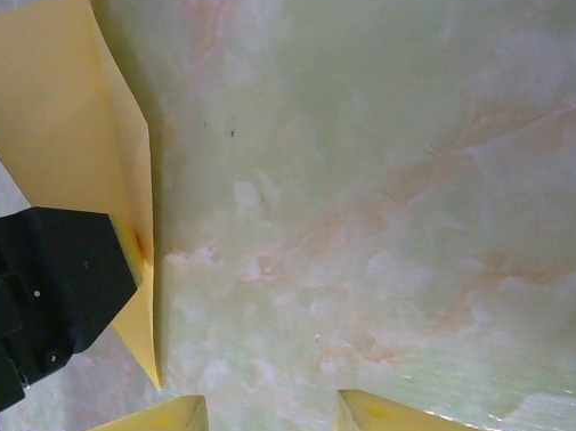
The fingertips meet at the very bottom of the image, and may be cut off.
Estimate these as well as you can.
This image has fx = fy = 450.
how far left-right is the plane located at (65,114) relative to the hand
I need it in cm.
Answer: Left 9.7 cm.
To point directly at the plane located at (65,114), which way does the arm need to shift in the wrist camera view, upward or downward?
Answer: Up.
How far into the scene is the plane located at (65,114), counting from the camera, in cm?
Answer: About 21.5 cm.
